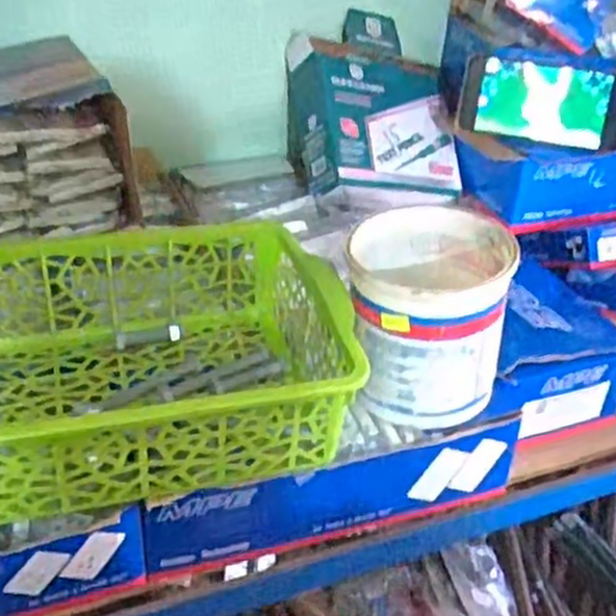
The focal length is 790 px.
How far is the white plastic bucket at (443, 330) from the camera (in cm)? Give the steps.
Endpoints: (432, 205), (432, 429)
Physical size ≈ 16.9 cm
Size in pixels = 429 − 205 = 224 px
Depth = focal length × physical size / size in pixels = 790 × 16.9 / 224 = 59.6 cm
